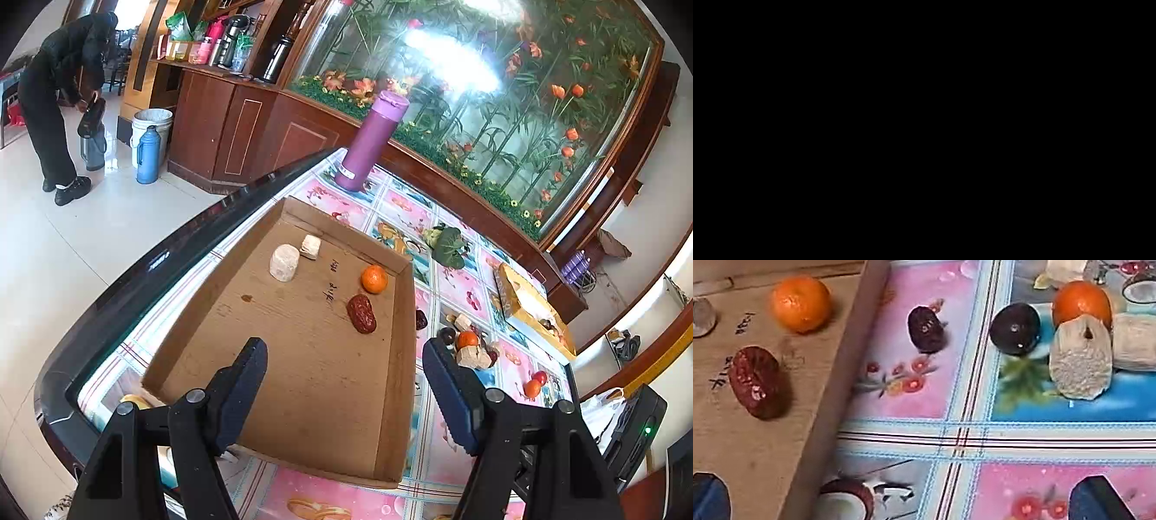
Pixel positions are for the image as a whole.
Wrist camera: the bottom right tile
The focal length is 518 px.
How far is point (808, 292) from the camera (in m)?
0.30
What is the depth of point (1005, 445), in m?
0.22
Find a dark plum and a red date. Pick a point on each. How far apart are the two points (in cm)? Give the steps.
Dark plum: at (1015, 327), depth ≈ 25.3 cm
Red date: at (759, 382), depth ≈ 26.3 cm
Difference in the image plane ≈ 13.4 cm
Depth difference = 26.3 - 25.3 = 1.0 cm
Total distance = √(difference in the image plane² + depth difference²) = √(13.4² + 1.0²) = 13.4 cm
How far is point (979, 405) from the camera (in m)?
0.24
